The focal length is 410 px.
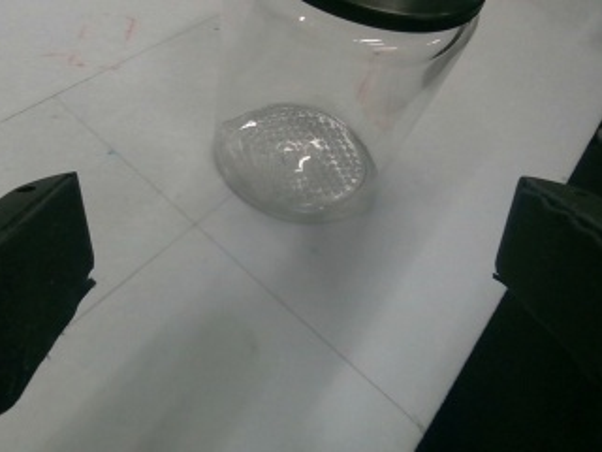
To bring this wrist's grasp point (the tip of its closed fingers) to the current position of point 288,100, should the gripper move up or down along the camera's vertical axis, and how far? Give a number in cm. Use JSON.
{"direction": "up", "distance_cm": 5.8}

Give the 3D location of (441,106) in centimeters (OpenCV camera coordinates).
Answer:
(7.6, -6.5, 22.9)

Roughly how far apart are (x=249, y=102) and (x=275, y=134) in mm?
24

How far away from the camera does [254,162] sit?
17.8 centimetres

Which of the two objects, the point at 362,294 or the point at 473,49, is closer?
the point at 362,294

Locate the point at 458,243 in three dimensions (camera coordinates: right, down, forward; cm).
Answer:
(6.7, 0.8, 18.1)

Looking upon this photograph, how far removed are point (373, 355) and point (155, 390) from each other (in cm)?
7.4

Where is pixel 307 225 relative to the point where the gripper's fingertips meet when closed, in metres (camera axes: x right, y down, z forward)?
(0.006, 0.004, 0.060)

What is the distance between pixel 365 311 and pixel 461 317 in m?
0.039

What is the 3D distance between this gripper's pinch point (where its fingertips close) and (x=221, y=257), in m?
0.054

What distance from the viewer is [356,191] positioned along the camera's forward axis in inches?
7.22

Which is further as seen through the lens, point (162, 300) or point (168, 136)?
point (168, 136)

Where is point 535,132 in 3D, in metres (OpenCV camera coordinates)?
(0.129, -0.051, 0.235)

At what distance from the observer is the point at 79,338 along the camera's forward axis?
0.409 ft

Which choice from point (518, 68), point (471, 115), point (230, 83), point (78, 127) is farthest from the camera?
point (518, 68)

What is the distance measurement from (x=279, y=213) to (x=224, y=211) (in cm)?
2.2

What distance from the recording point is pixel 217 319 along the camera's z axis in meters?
0.139

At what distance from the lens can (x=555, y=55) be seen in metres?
0.285

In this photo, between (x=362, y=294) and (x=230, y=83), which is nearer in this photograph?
(x=362, y=294)

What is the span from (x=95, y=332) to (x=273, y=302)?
60mm

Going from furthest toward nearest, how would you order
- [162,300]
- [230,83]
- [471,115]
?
[471,115], [230,83], [162,300]

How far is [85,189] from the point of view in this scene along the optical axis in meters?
0.153

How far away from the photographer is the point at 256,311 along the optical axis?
0.470 feet

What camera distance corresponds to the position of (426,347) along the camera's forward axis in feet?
0.497

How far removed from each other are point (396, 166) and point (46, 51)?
17.6 centimetres

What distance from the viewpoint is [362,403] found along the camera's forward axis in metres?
0.135

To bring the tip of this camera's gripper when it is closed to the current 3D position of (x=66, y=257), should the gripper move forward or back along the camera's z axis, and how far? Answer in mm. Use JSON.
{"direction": "back", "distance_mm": 35}
